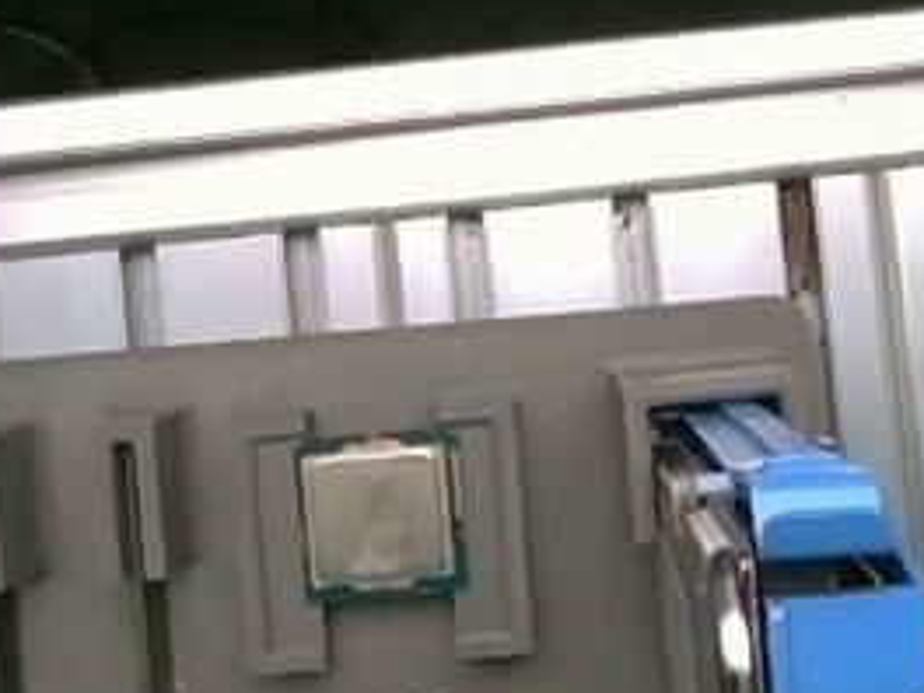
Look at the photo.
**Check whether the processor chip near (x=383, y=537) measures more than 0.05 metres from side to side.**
No.

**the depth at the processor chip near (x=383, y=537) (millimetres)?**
Around 312 millimetres.

